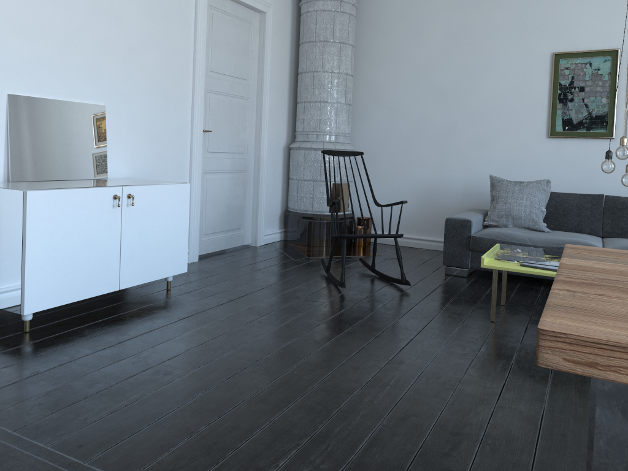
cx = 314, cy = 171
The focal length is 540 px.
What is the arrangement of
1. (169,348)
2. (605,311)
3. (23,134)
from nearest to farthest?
(605,311) < (169,348) < (23,134)

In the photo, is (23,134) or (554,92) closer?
(23,134)

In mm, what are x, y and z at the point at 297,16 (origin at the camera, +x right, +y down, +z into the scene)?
(-187, -1718, 5990)

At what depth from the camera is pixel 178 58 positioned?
4334 millimetres

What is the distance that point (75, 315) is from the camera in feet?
10.0

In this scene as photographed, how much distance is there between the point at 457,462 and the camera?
1750 millimetres

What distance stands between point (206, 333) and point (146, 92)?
2.00 m

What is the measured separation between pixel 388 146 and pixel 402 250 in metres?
1.15

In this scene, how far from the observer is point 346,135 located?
5.76 meters

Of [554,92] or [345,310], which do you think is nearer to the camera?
[345,310]

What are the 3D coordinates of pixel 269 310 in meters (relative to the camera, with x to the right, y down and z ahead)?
(-0.27, 0.86, 3.33)

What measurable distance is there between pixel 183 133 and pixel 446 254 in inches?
94.6

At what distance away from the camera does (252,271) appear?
14.3ft

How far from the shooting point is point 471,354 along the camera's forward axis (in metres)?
2.70

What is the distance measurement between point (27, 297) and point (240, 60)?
3104mm

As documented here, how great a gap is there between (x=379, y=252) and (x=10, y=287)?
348 cm

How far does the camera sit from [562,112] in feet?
16.9

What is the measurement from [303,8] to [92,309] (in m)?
3.83

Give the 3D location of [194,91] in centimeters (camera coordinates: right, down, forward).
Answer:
(-99, -66, 449)

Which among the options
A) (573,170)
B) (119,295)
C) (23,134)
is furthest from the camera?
(573,170)

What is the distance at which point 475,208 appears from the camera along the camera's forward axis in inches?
210

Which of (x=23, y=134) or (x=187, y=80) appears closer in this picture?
(x=23, y=134)

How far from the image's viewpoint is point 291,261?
189 inches
